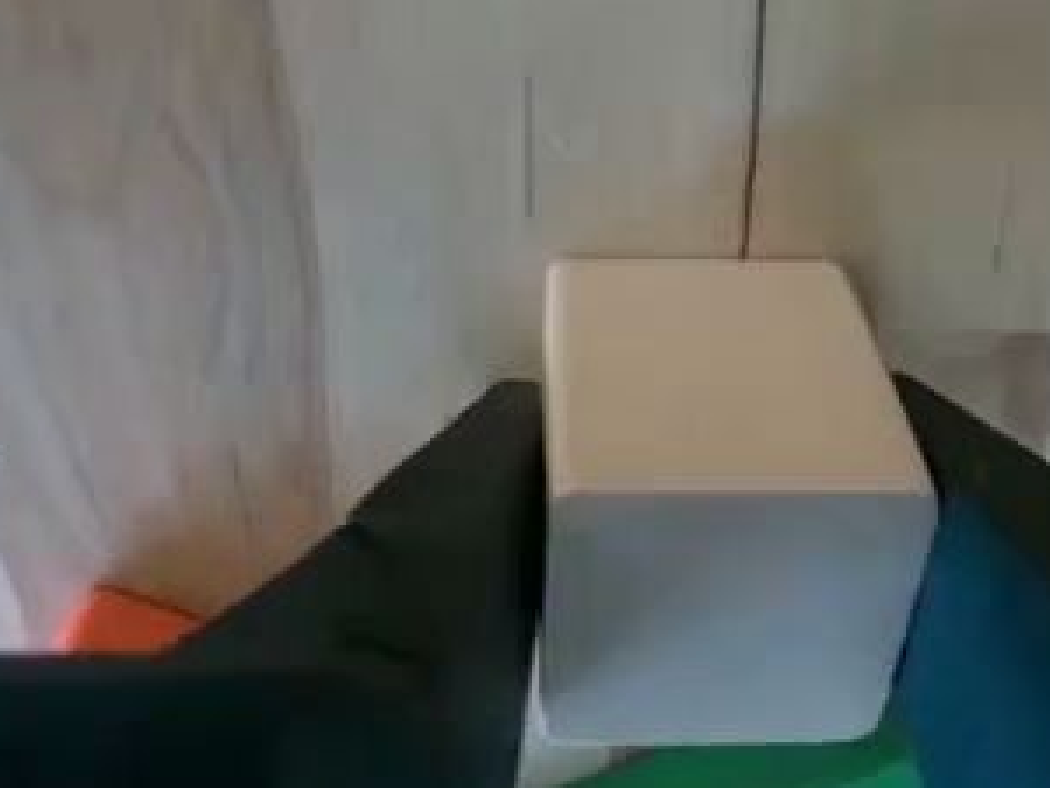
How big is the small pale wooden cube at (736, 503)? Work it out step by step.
Physical span ~ 4.2 cm
Edges: (736, 260), (736, 744)
Apparent span = 744 - 260 = 484 px
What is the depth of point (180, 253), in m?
0.103
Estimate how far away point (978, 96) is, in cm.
10.0
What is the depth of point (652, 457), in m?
0.084
